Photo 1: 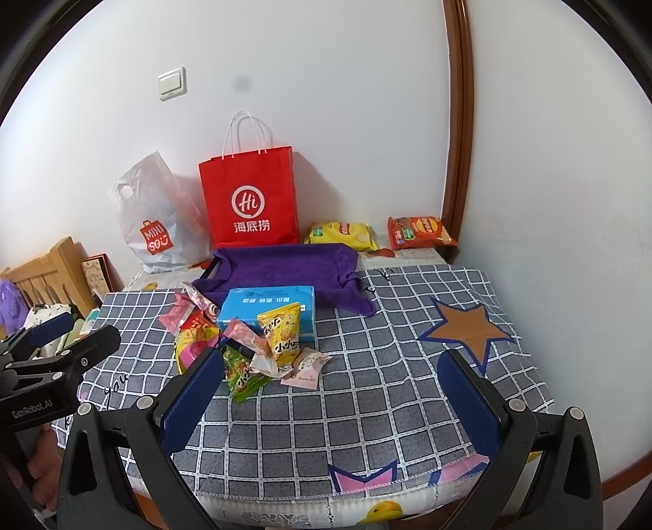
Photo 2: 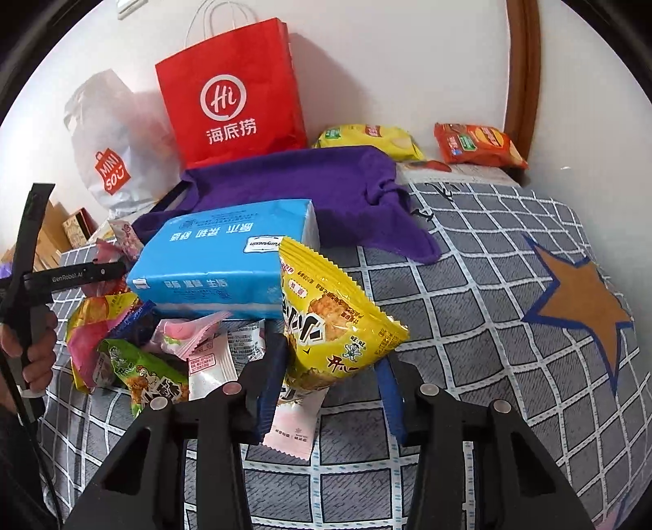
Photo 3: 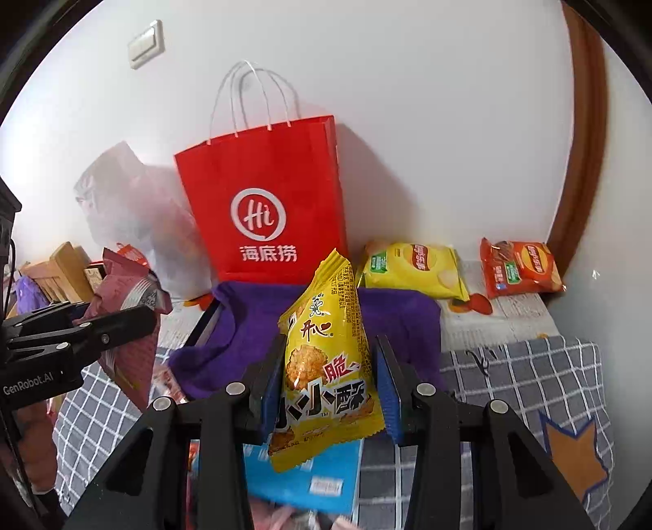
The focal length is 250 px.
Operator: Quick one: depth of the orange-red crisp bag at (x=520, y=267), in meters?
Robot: Close to 0.366 meters.
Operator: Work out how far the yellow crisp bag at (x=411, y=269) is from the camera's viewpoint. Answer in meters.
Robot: Somewhere near 0.391 meters.
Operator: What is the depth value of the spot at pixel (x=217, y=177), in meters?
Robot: The camera is 0.301 meters from the spot at pixel (x=217, y=177).
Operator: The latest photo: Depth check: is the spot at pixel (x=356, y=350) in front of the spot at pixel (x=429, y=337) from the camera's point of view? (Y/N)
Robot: Y
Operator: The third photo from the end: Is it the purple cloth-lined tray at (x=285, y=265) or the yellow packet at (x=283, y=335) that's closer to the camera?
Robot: The yellow packet is nearer.
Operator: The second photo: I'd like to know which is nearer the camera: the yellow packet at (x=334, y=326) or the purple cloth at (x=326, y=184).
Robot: Going with the yellow packet.
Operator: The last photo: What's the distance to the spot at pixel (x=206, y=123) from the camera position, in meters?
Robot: Somewhere near 0.333 meters.
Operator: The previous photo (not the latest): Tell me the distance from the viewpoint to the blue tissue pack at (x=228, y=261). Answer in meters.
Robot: The blue tissue pack at (x=228, y=261) sits about 0.153 meters away.
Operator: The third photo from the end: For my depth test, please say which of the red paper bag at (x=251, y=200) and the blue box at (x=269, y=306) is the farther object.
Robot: Looks like the red paper bag.
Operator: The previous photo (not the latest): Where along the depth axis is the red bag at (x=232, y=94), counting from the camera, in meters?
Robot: Approximately 0.299 meters.
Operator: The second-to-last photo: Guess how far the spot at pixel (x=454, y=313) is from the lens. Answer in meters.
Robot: 0.170 meters.
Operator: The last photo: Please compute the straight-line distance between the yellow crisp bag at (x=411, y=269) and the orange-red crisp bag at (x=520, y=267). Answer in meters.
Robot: They're about 0.218 meters apart.
